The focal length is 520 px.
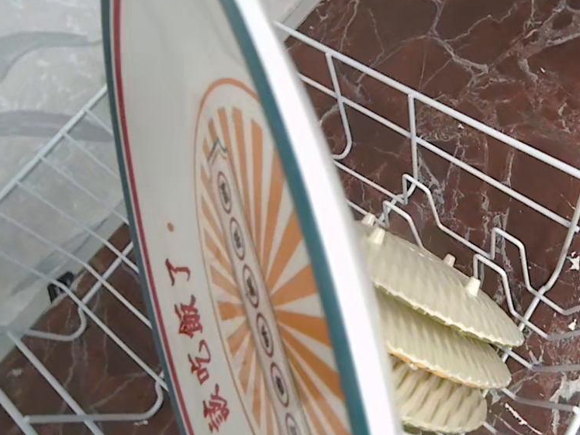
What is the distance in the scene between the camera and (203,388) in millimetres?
196

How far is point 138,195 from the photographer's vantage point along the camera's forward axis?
207mm

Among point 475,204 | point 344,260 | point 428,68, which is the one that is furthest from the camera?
point 428,68

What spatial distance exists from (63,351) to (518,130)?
0.47 meters

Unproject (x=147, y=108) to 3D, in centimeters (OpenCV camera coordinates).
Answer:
(-4.3, -3.3, 17.9)

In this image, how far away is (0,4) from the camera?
464 millimetres

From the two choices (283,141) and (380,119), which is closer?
(283,141)

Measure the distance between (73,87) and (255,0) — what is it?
50.5 centimetres

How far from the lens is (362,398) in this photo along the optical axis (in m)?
0.06

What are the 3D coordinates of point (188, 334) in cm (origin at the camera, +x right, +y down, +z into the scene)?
(-3.3, 3.8, 19.9)

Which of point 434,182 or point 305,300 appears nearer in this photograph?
point 305,300

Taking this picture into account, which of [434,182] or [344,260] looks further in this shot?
[434,182]

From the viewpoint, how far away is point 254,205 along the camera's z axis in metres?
0.14

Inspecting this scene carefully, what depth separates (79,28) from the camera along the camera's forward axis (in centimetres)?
51.3

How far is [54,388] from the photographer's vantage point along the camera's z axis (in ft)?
1.73

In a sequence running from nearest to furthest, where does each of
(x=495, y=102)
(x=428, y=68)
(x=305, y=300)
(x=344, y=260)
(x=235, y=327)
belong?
(x=344, y=260)
(x=305, y=300)
(x=235, y=327)
(x=495, y=102)
(x=428, y=68)

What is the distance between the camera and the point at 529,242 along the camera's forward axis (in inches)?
16.68

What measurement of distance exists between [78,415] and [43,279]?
0.556 feet

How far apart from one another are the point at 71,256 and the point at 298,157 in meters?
0.57

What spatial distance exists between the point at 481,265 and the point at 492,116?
14.9 cm

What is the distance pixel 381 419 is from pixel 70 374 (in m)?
0.52

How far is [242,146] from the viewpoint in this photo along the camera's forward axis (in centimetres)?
13.0

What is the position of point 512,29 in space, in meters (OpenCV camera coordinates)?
(0.240, -0.190, 0.520)
